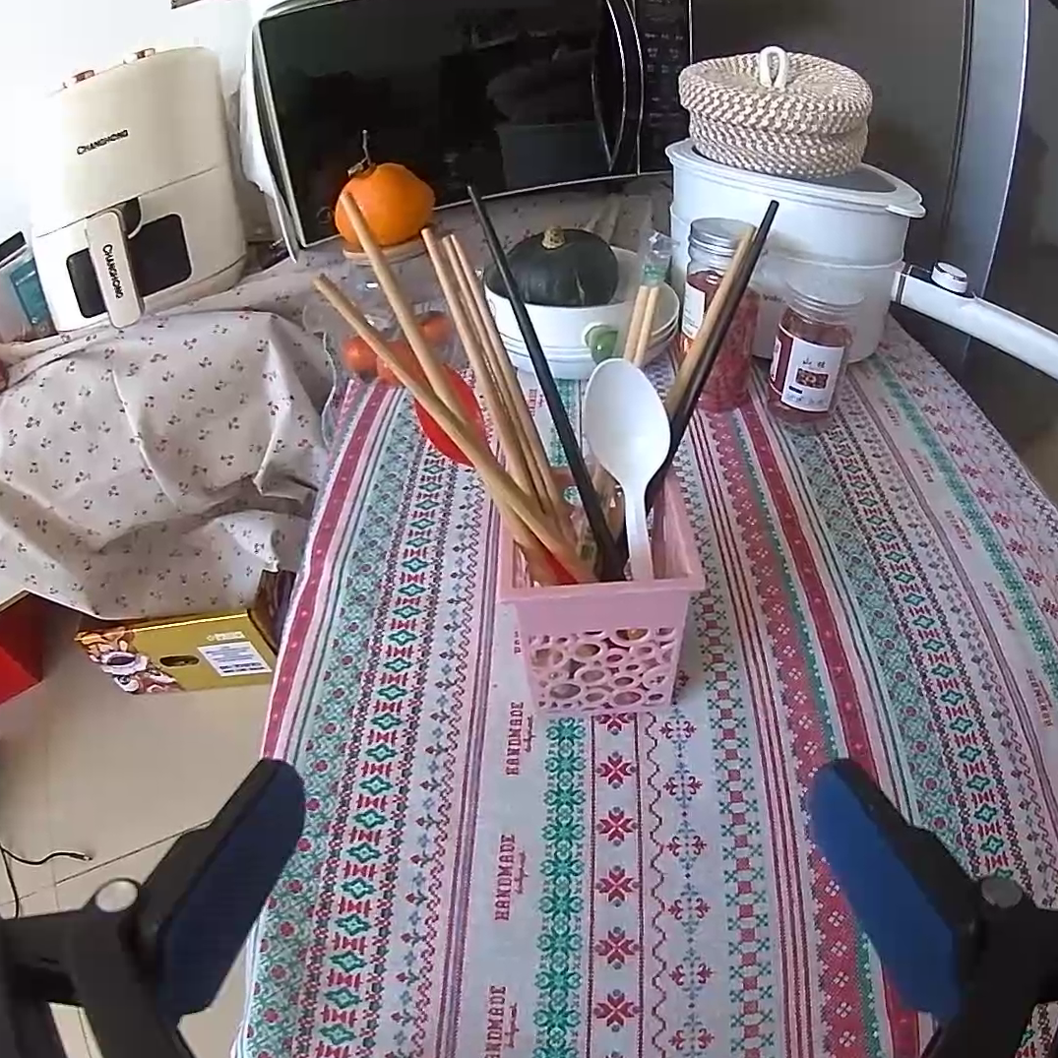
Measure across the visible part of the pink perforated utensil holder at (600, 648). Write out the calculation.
Real size ≈ 7.9 cm
Edges: (517, 640), (704, 577)
Apparent size = √((704 − 517)² + (640 − 577)²) = 197 px
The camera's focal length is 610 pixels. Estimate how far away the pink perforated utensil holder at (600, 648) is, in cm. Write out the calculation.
Distance = focal length × real size / apparent size = 610 × 7.9 / 197 = 24.5 cm
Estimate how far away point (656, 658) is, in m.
0.262
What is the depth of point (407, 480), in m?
0.417
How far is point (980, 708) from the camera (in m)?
0.277
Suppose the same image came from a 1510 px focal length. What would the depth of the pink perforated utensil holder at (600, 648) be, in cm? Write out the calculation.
Distance = focal length × real size / apparent size = 1510 × 7.9 / 197 = 60.6 cm
